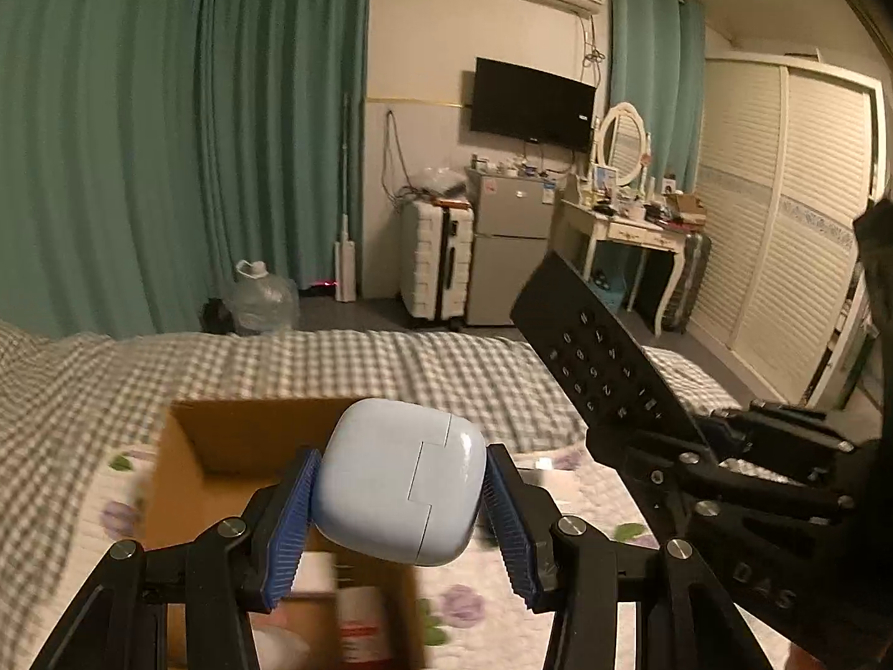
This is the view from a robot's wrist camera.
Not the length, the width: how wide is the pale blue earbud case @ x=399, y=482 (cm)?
4.7 cm
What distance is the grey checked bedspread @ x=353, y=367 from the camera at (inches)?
19.1 in
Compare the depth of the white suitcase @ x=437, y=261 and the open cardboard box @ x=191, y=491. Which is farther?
the white suitcase
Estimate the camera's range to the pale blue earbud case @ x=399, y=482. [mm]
101 mm
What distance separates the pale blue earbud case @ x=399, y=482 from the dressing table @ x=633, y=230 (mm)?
2073 mm
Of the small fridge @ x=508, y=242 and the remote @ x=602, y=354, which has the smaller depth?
the remote
